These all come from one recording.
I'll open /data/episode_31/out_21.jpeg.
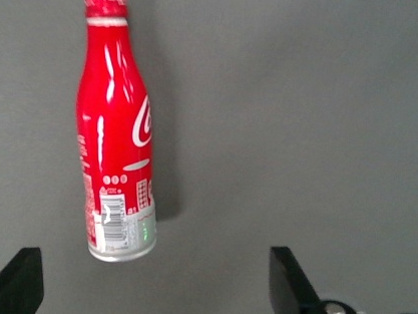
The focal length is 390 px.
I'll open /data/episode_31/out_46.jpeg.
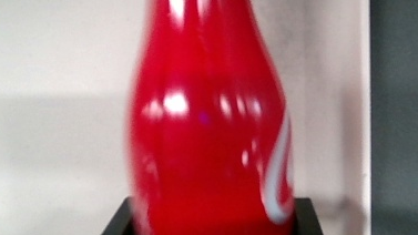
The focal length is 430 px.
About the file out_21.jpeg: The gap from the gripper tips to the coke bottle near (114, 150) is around 104 mm.
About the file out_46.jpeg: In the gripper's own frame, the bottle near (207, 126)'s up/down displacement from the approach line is 43 mm up.
